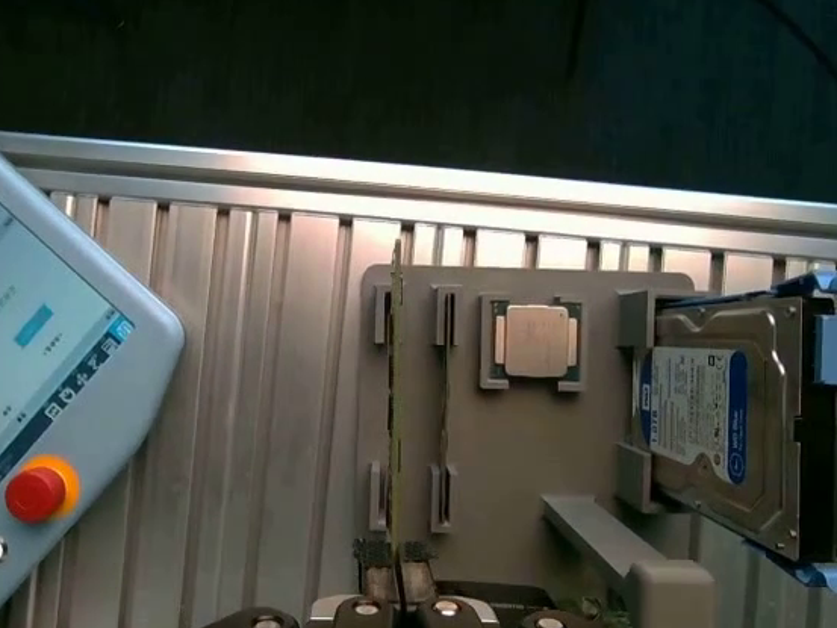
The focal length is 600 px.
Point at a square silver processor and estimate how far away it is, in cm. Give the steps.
Pixel: (536, 329)
Edge pixels: (538, 306), (538, 377)
Apparent size = 377 - 306 = 71 px
Real size ≈ 4.3 cm
Distance = focal length × real size / apparent size = 600 × 4.3 / 71 = 36.3 cm
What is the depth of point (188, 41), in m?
1.263
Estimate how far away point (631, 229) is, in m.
0.382
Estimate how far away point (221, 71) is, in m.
1.259
